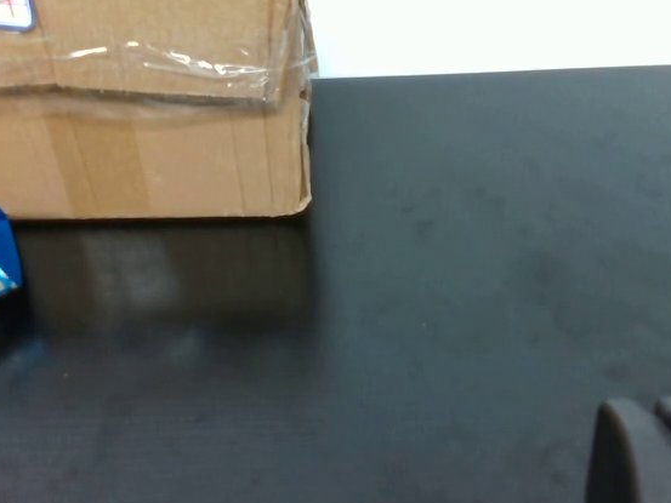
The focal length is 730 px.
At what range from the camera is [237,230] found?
17.98 inches

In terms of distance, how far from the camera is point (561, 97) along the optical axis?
0.589m

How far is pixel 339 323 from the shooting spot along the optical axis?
0.392 m

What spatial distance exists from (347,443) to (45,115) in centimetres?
24.3

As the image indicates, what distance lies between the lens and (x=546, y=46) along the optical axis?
63.6 centimetres

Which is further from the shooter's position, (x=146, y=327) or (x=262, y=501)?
(x=146, y=327)

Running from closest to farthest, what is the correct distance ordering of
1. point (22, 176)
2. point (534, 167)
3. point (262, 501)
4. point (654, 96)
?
point (262, 501), point (22, 176), point (534, 167), point (654, 96)

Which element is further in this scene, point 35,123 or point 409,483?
point 35,123

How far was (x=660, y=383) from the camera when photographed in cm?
36.1

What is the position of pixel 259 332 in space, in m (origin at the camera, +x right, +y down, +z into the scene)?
(-0.040, 0.043, 0.387)

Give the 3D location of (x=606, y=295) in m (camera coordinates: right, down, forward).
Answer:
(0.151, 0.024, 0.409)

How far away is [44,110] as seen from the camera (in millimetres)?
408

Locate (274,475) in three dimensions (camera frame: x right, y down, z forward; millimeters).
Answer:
(-26, 97, 320)

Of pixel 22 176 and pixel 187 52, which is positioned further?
pixel 22 176

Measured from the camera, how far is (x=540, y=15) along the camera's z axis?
2.030 ft

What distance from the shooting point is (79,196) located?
1.488 ft

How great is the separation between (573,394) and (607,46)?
0.397m

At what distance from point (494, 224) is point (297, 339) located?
0.155m

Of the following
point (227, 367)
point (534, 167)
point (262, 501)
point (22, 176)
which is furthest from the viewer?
point (534, 167)

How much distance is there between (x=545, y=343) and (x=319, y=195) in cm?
17.9

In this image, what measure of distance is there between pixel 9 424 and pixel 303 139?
221mm

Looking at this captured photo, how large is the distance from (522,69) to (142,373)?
438 mm

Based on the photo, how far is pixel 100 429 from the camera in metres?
0.339
